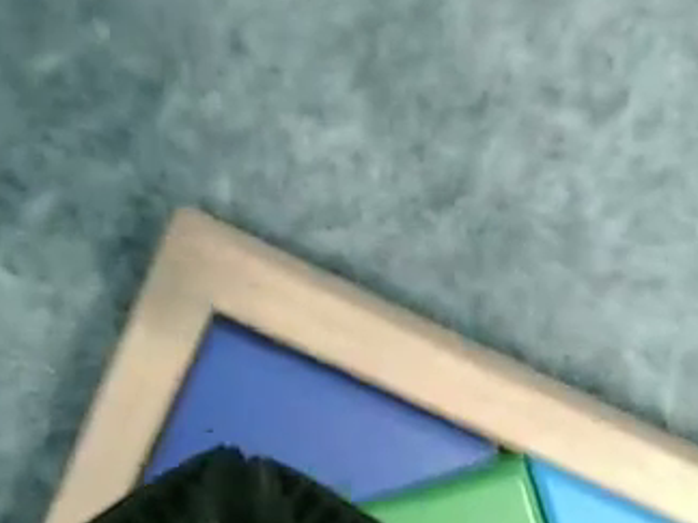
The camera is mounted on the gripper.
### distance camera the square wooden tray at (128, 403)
The square wooden tray at (128, 403) is at a depth of 5.9 in.

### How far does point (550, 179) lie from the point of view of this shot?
Seen from the camera, point (550, 179) lies at a depth of 5.7 in.

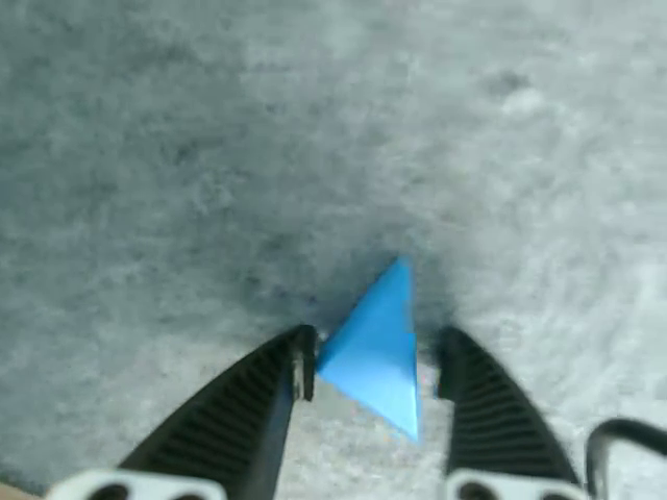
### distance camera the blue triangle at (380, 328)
The blue triangle at (380, 328) is at a depth of 4.3 in.

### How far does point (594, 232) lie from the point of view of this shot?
Seen from the camera, point (594, 232) lies at a depth of 4.3 in.

